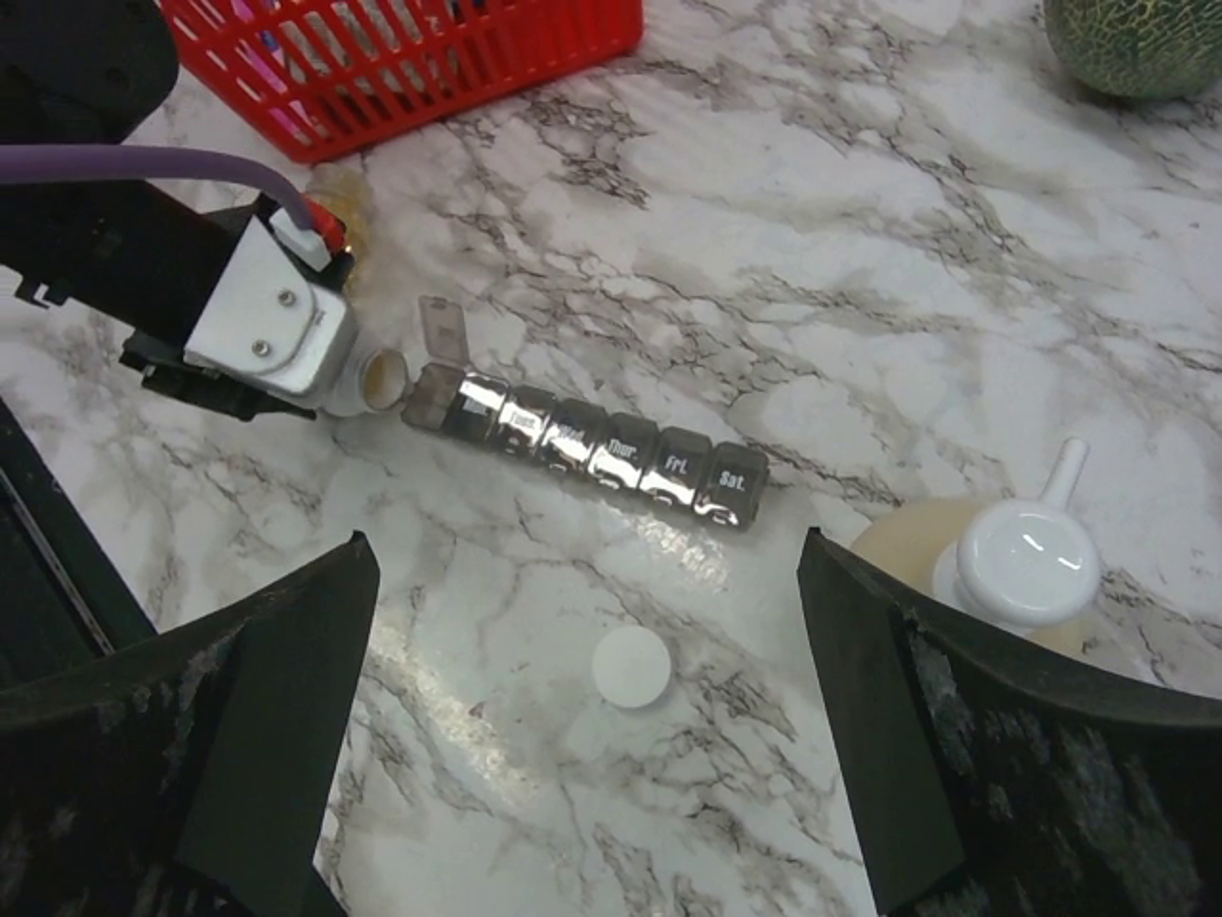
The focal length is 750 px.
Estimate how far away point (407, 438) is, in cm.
43.3
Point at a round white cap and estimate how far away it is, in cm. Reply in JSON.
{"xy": [631, 669], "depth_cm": 35.4}
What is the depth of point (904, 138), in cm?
43.3
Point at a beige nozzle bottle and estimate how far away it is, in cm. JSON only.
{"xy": [1022, 564], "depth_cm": 16.6}
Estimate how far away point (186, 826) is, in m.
0.084
